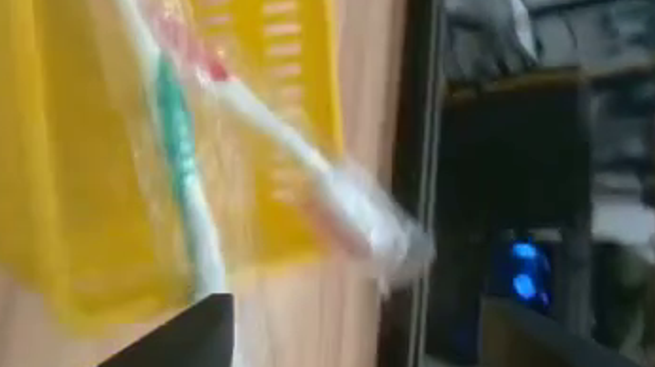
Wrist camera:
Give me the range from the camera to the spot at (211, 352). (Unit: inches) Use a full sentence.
The camera is separated from the spot at (211, 352) by 3.4 in.
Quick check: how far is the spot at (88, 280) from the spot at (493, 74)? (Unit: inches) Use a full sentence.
From the spot at (88, 280) to the spot at (493, 74) it is 113.6 in.
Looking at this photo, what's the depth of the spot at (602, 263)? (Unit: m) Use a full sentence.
The estimated depth of the spot at (602, 263) from the camera is 2.377 m.
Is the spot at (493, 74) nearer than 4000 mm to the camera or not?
yes
